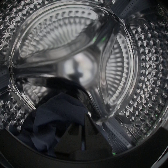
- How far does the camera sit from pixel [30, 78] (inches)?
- Looks like 5.0 in.
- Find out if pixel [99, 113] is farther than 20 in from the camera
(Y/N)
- N
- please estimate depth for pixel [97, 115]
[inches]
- 8.7 in from the camera.
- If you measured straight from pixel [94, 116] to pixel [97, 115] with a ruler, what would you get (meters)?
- Best guess: 0.012 m.
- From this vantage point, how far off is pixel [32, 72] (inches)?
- I'd say 4.8 in.
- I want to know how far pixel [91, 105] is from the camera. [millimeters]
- Close to 190 mm.
